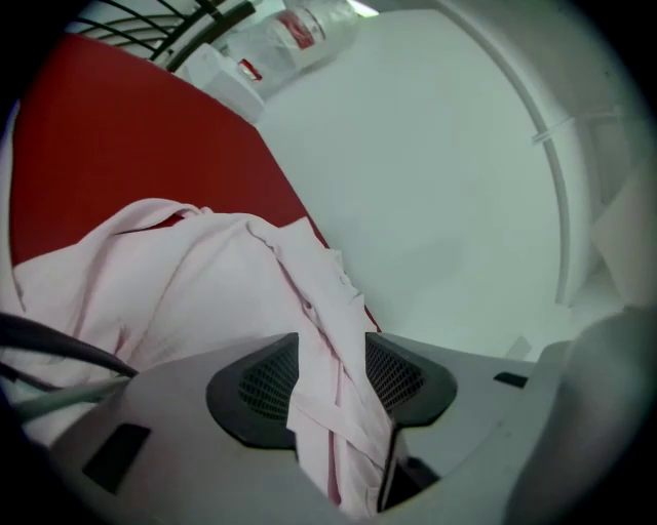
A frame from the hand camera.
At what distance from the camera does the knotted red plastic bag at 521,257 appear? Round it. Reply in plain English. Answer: I can't answer that: there isn't a knotted red plastic bag in the photo.
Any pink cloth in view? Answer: yes
